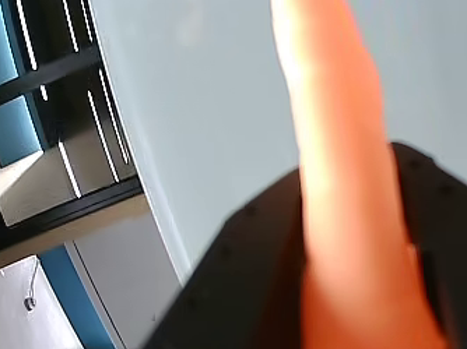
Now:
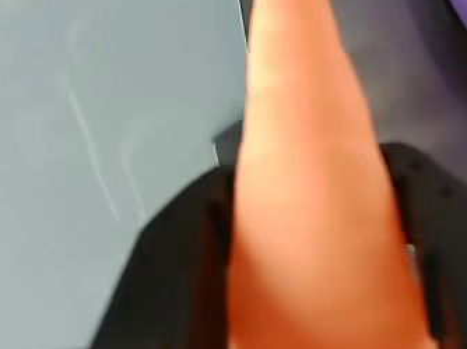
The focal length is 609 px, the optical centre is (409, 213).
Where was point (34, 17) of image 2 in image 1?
[398, 119]
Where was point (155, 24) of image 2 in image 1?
out of view
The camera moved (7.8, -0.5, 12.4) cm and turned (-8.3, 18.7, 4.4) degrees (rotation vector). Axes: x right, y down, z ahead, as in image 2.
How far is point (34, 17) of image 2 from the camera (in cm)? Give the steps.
In image 1: (398, 119)
Lens distortion: too large to triangulate
Estimated depth ≈ 31.3 cm
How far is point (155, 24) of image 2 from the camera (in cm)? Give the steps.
In image 1: out of view, so can't triangulate
Estimated depth ≈ 37.9 cm
